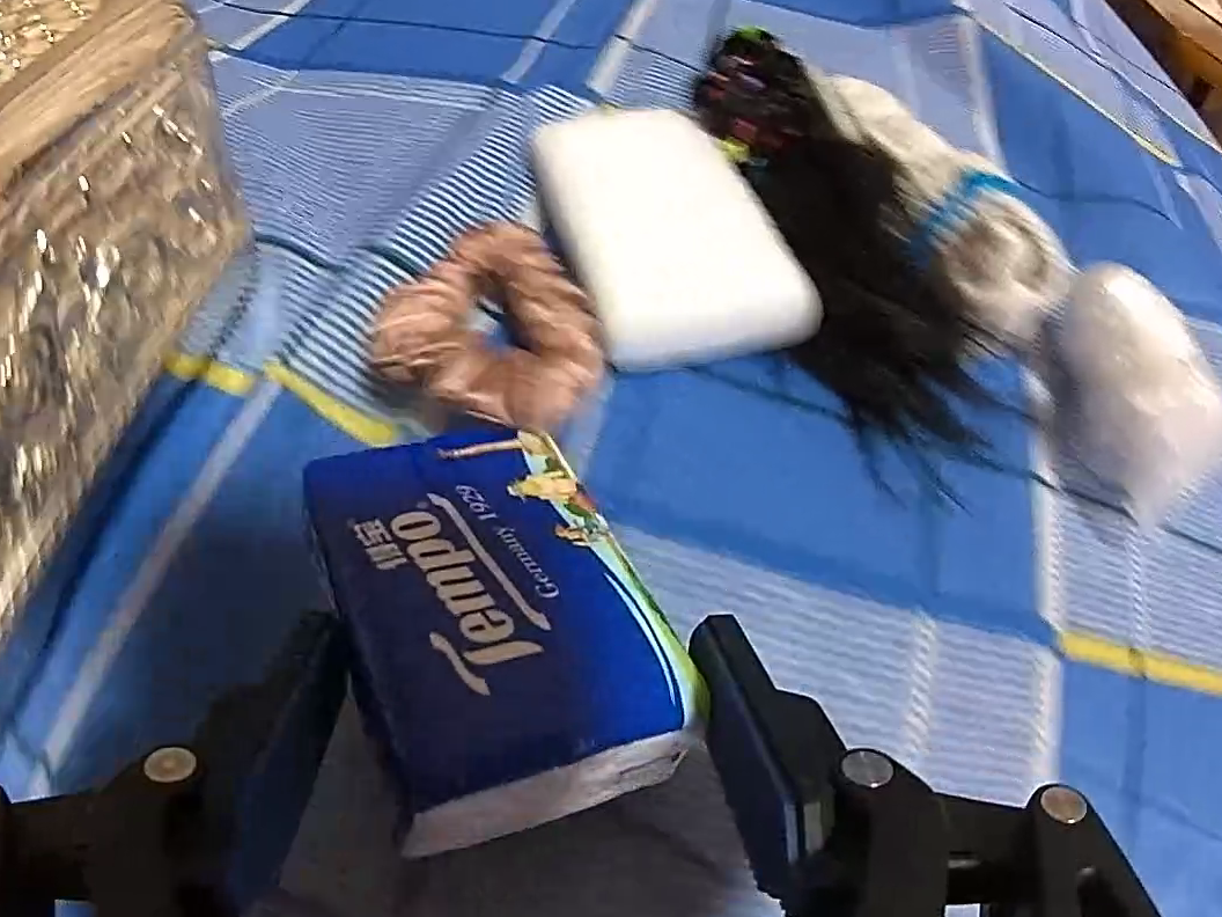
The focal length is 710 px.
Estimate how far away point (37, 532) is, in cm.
12.6
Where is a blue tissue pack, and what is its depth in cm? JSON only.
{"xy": [524, 686], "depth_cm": 9.8}
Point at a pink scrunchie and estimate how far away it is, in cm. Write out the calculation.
Location: (531, 387)
Edge pixels: (430, 394), (570, 279)
Apparent size = √((570 − 430)² + (394 − 279)²) = 181 px
Actual size ≈ 4.5 cm
Depth = focal length × actual size / apparent size = 710 × 4.5 / 181 = 17.7 cm
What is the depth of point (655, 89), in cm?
25.5
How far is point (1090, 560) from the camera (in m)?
0.154
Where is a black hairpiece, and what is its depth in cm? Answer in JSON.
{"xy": [898, 335], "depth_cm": 17.4}
